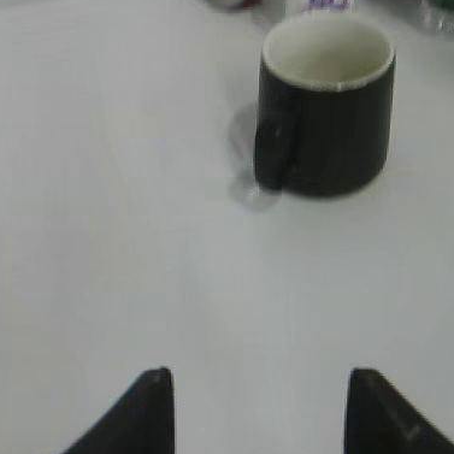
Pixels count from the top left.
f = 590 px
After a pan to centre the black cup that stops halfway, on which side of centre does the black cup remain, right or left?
right
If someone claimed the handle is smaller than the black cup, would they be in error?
no
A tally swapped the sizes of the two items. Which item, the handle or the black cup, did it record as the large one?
the handle
